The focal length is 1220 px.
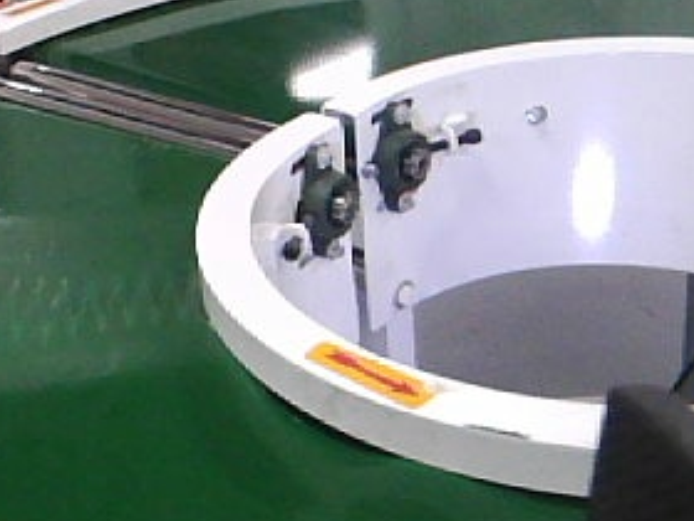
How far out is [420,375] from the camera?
705mm

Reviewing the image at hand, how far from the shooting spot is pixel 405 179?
1.12 metres

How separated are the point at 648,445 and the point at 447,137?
3.420 feet

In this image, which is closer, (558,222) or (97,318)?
(97,318)

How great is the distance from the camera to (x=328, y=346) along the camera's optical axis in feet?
2.42

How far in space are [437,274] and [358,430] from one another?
51.6 cm

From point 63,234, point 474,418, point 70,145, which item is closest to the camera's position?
point 474,418

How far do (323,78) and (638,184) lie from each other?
0.33 meters

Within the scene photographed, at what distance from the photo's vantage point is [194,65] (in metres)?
1.33

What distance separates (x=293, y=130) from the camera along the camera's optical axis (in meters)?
1.03

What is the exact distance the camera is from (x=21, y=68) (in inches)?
52.82

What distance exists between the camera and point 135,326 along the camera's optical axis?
0.84 metres

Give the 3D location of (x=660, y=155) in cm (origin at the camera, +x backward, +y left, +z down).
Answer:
(-118.2, -29.0, -9.9)

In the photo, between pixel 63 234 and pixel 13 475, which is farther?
pixel 63 234

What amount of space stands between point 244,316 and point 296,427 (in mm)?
82

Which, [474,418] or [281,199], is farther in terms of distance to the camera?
[281,199]

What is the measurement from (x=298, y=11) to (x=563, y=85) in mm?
428

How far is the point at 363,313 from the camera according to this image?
115.6 cm

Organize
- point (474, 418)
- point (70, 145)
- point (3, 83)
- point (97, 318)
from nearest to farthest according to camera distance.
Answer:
point (474, 418), point (97, 318), point (70, 145), point (3, 83)

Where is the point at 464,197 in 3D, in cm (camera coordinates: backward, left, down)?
(-118.1, -11.1, -6.0)

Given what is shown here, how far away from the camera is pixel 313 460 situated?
705mm

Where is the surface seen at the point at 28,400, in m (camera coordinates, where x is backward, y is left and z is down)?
(-0.768, 0.201, 0.090)

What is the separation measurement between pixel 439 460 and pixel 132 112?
64.3 centimetres
